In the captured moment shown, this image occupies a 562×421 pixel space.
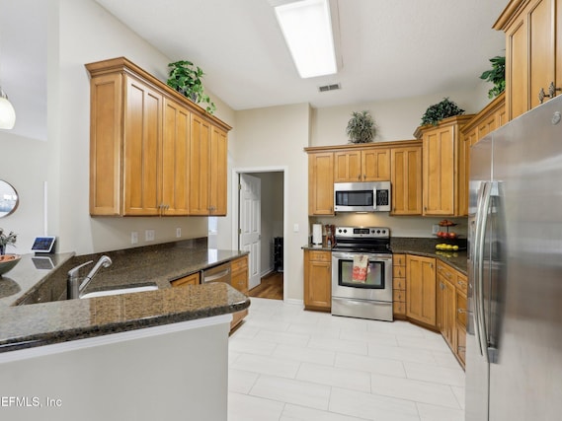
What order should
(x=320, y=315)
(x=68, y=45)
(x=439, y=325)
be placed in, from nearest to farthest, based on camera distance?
(x=68, y=45) → (x=439, y=325) → (x=320, y=315)

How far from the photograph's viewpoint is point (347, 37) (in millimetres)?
2809

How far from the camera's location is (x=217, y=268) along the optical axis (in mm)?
2735

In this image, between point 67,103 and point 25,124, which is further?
point 25,124

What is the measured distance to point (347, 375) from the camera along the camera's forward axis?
8.00 ft

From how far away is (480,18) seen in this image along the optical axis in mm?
2557

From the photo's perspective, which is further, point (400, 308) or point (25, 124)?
point (25, 124)

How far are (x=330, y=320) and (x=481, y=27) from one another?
3482 mm

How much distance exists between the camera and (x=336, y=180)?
4.25m

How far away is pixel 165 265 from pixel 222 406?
1.82 meters

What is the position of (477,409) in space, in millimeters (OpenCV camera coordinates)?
(1025, 1044, 1535)

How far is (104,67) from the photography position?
2.12 meters

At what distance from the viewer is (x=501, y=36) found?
280cm

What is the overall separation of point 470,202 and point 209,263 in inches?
80.0

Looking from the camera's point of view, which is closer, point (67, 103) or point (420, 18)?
point (67, 103)

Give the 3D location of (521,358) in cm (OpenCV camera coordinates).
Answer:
(93, 58, 115)

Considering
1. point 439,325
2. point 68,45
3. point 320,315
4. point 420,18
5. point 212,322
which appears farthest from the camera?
point 320,315

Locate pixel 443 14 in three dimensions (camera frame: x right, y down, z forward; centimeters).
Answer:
(140, -169, 251)

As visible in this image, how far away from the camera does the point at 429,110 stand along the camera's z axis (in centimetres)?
378

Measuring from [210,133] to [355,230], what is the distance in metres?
2.47

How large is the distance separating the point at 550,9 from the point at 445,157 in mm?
2365

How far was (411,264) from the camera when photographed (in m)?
3.70

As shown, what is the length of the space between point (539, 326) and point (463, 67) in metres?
3.39
